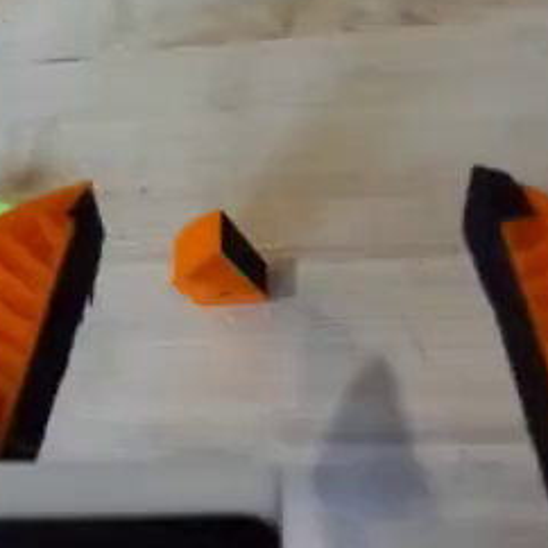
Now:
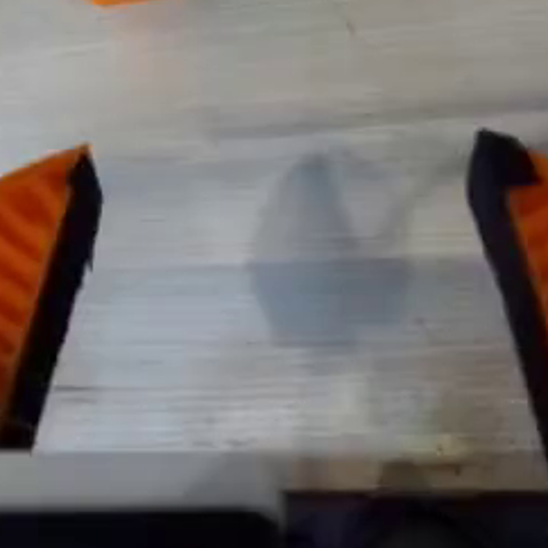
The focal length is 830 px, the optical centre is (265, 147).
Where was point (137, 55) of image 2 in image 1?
[225, 353]
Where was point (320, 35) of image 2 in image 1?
[392, 351]
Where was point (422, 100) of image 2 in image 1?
[484, 422]
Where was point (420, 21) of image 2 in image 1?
[483, 347]
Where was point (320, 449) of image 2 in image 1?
out of view
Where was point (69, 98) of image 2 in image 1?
[159, 387]
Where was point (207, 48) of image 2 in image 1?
[289, 353]
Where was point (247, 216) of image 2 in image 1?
[314, 521]
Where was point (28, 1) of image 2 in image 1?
[135, 295]
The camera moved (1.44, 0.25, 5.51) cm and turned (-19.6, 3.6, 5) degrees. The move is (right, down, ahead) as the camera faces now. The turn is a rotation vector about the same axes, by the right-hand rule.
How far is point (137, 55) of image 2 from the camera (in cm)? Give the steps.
Match in image 1: (225, 353)
Lens distortion: small
Corrected for the turn = (225, 353) rotated by (19.6, -3.6, -5) degrees = (179, 70)
Disparity in x = 179 - 137 = 42 px
Pixels from centre = 179 - 265 = -86 px
Depth = (focal length × move right - pixels from centre × move ahead) / disparity = (830 × 1.44 - (-86) × 5.51) / 42 = (1195.2 - (-473.86)) / 42 = 1669.06 / 42 = 39.7 cm
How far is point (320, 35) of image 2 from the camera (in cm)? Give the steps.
Match in image 1: (392, 351)
Lens distortion: small
Corrected for the turn = (392, 351) rotated by (19.6, -3.6, -5) degrees = (341, 53)
Disparity in x = 341 - 320 = 21 px
Pixels from centre = 341 - 265 = 76 px
Depth = (focal length × move right - pixels from centre × move ahead) / disparity = (830 × 1.44 - 76 × 5.51) / 21 = (1195.2 - 418.76) / 21 = 776.44 / 21 = 37.0 cm
